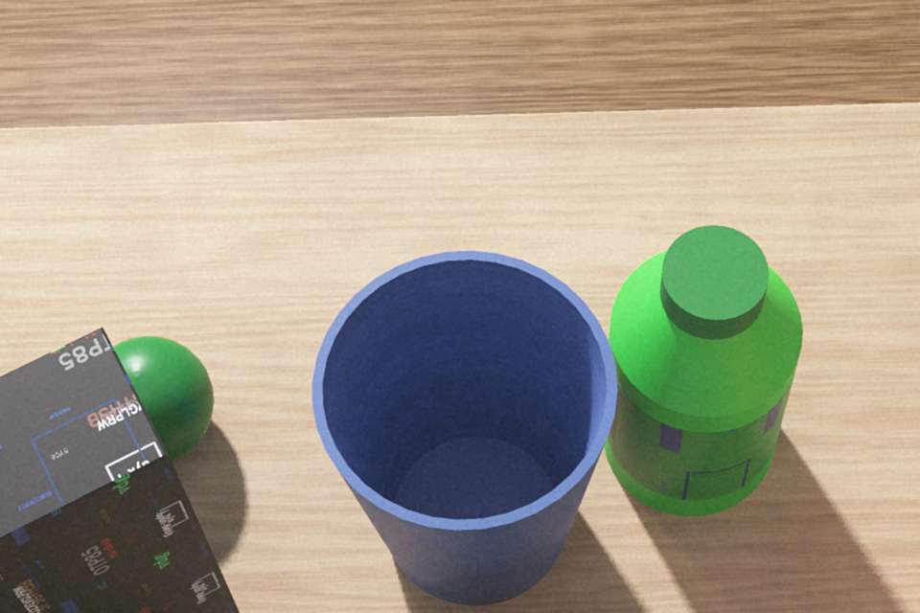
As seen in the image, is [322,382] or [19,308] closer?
[322,382]

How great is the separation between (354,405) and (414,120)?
0.16m

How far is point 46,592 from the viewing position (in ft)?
1.71

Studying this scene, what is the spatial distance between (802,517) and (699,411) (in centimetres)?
9.4

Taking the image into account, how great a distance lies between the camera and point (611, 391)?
22.11 inches

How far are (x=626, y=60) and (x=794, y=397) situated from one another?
0.95m

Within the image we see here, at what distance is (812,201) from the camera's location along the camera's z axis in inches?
27.86

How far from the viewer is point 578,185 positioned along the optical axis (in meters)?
0.71

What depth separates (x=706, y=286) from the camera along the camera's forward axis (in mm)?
560

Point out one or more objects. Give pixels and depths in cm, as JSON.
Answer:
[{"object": "bottle", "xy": [701, 372], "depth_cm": 57.5}]

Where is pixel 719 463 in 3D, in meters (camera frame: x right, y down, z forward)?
(0.080, 0.048, 0.616)

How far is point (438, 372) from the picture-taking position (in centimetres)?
63.1

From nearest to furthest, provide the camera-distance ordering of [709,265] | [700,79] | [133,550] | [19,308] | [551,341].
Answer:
[133,550] → [709,265] → [551,341] → [19,308] → [700,79]

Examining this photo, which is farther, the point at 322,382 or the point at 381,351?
the point at 381,351

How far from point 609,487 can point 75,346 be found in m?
0.22

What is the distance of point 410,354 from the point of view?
24.25 inches

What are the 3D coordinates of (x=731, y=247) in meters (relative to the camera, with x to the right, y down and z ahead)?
(0.077, -0.017, 0.566)

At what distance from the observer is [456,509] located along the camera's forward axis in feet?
2.16
